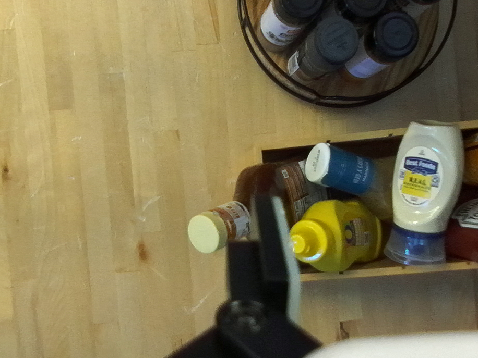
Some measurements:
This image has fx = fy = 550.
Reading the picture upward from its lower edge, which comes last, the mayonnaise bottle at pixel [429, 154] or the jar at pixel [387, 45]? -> The jar.
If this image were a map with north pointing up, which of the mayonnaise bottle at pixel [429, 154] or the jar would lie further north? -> The jar.
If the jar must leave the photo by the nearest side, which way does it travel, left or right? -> Right.
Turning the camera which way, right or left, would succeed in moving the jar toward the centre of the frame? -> Right.
